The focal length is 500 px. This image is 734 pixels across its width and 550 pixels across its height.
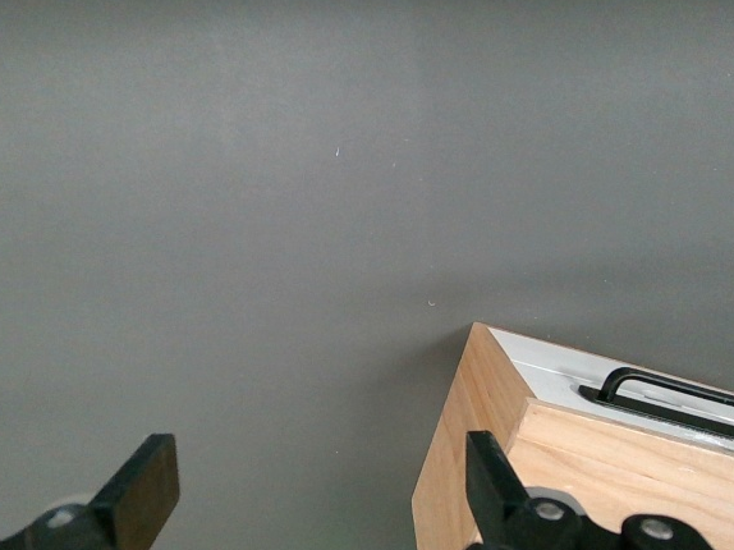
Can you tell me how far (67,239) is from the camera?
57.5 centimetres

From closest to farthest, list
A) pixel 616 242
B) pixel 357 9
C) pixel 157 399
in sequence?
1. pixel 357 9
2. pixel 616 242
3. pixel 157 399

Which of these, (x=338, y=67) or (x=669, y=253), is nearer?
(x=338, y=67)

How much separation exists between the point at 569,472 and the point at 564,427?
0.041 metres

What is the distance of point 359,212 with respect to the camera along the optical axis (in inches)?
22.33

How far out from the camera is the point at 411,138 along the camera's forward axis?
54.9 cm

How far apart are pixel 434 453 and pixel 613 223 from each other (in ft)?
1.126

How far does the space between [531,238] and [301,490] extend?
43.4cm

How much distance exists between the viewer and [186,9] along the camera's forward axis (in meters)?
0.519

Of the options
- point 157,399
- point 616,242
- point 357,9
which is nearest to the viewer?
point 357,9

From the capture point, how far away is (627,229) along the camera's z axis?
1.872 ft

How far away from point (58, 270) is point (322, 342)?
13.00 inches

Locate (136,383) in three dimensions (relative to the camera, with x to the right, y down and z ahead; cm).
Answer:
(-29.2, 13.7, 61.6)

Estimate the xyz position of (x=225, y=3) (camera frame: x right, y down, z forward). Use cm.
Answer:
(-14.9, -28.7, 51.8)

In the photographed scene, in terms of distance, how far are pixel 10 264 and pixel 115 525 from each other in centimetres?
60.2

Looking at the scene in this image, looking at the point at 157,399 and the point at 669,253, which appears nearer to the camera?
the point at 669,253

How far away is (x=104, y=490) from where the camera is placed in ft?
0.383

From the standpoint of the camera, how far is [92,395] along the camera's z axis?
62.0 cm

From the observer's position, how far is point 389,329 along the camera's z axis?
1.963 feet

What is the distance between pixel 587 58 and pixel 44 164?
614mm

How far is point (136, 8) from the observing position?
519mm

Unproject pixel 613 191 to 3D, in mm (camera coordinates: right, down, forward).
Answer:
(276, -94, 561)
